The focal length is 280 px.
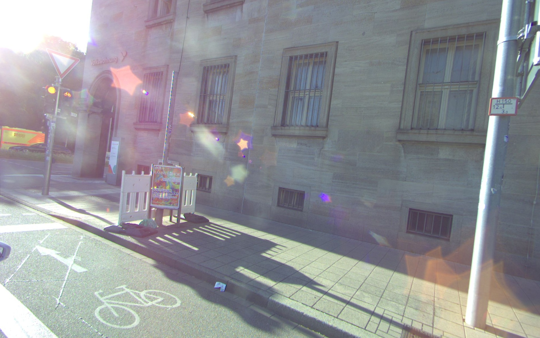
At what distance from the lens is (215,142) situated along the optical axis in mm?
9178

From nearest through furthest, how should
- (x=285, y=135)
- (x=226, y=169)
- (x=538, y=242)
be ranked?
(x=538, y=242), (x=285, y=135), (x=226, y=169)

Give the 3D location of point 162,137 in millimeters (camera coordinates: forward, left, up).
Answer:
(10641, 4183, 1433)

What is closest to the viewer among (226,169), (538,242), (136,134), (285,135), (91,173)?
(538,242)

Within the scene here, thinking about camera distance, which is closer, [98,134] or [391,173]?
[391,173]

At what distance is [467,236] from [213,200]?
683 cm

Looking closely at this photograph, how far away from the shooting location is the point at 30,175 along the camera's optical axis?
13329mm

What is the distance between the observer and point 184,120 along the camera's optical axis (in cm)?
1003

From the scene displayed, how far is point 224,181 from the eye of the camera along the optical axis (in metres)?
8.90

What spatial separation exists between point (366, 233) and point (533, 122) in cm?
373

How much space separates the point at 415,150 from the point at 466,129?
106 cm

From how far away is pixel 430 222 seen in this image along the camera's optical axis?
609 cm

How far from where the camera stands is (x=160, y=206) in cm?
586

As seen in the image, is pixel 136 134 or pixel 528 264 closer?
pixel 528 264

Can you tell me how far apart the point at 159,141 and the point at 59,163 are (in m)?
16.6

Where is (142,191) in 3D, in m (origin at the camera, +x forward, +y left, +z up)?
(5.70, 2.65, -0.30)

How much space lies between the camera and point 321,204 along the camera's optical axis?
719cm

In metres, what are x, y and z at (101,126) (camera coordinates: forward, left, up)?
(14.40, 8.78, 2.48)

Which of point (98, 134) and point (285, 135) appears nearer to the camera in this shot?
point (285, 135)

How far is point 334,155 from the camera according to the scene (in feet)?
23.2

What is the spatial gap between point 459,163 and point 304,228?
3.74m

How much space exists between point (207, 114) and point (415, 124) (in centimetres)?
667

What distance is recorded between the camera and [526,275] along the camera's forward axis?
506cm
